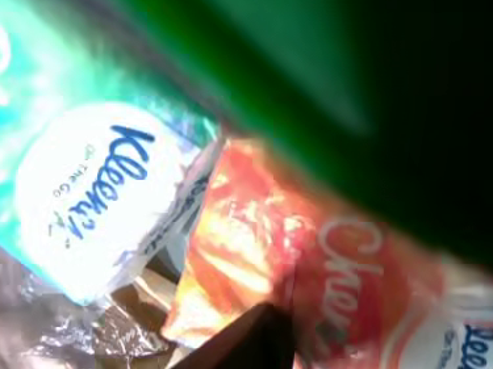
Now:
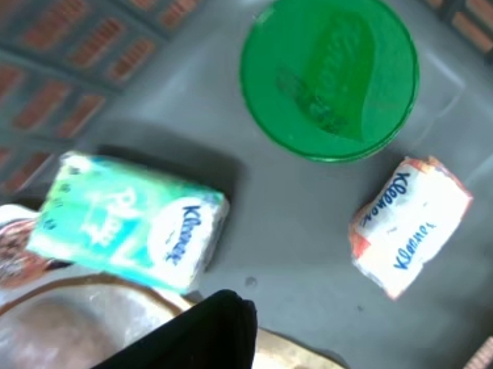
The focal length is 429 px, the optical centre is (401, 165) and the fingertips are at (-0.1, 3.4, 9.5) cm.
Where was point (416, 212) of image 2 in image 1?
out of view
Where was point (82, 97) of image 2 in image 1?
out of view
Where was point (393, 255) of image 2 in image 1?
out of view
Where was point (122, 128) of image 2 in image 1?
out of view
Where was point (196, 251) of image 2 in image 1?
[124, 235]
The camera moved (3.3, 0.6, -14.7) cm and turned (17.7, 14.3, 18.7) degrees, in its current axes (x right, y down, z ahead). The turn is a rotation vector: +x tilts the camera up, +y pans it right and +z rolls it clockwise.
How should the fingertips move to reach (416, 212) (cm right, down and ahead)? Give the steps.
Match in image 1: out of view, so can't triangulate
Depth ≈ 16.9 cm
Right of the camera = (x − centre x) × depth / focal length = (416 − 401) × 16.9 / 429 = 0.6 cm
Down from the camera = (y − centre y) × depth / focal length = (212 − 165) × 16.9 / 429 = 1.9 cm
Offset = (right, down, depth) − fingertips = (0.6, 1.9, 16.9) − (-0.1, 3.4, 9.5) = (0.7, -1.5, 7.4) cm
If I closed now, would that point be between the fingertips? no
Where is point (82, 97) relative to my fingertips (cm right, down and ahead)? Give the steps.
Match in image 1: out of view, so can't triangulate
Depth ≈ 19.7 cm
Right of the camera ≈ -14.9 cm
Down from the camera ≈ -3.1 cm
Offset = (right, down, depth) − fingertips = (-14.9, -3.1, 19.7) − (-0.1, 3.4, 9.5) = (-14.8, -6.5, 10.2) cm
If I closed now, would that point be between the fingertips? no
